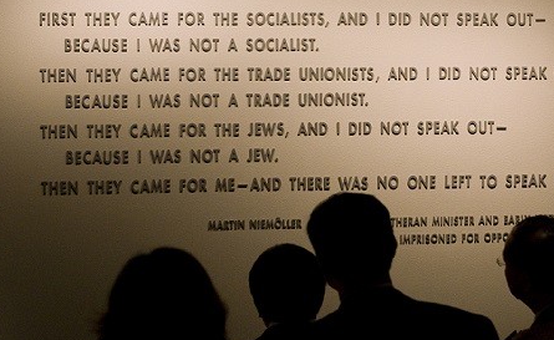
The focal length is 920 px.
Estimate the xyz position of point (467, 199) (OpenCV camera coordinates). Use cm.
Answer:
(90, 14, 434)

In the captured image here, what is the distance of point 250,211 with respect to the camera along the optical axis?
4.21m

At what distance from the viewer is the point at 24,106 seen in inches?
163

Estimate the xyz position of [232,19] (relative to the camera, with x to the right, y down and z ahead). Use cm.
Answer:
(-21, -70, 426)

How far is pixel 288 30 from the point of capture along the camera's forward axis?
4.30 metres

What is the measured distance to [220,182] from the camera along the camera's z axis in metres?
4.20

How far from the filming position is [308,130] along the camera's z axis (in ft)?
14.0

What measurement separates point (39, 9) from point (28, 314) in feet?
4.53

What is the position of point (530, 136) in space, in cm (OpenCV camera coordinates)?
(122, -16, 442)

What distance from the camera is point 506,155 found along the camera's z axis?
173 inches

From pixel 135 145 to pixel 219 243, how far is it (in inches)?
23.2

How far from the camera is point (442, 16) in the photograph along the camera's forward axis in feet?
14.4

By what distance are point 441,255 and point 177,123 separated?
1384 mm

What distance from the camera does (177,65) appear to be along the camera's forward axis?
13.8 feet

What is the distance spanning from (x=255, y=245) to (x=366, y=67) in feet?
3.23

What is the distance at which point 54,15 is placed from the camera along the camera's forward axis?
420 cm

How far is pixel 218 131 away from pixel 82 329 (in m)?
1.09

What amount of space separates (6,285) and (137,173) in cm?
77
